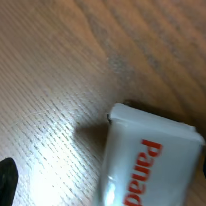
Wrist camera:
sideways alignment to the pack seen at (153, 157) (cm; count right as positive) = 2.4
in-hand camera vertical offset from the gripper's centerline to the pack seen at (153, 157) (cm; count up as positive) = 0.7
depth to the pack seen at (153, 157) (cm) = 9.3
